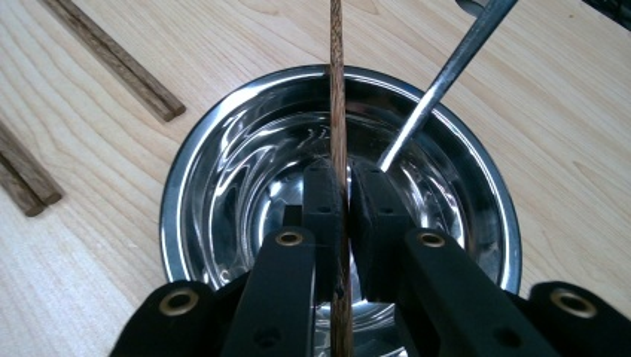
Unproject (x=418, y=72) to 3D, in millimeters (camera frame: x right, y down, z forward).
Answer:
(74, -76, 227)

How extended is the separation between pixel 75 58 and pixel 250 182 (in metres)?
0.143

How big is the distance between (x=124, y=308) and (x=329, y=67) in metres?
0.143

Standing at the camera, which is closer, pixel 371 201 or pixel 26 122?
pixel 371 201

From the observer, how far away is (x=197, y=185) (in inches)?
4.79

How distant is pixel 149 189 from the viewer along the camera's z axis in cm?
16.6

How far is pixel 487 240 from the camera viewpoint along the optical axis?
0.436ft

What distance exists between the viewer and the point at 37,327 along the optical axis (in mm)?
136

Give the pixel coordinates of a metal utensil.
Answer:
(448,76)

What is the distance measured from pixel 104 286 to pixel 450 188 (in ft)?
0.540

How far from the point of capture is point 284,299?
56mm

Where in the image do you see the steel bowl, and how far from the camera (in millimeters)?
[225, 185], 136 millimeters

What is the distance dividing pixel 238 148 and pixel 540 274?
6.95 inches

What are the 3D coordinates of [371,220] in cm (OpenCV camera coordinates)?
(1.4, 1.0, 7.8)

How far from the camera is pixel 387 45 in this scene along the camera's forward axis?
0.764 feet

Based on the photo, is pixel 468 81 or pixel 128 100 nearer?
pixel 128 100

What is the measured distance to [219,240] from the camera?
0.129 metres

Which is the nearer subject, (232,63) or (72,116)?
(72,116)

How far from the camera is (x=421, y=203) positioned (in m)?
0.158
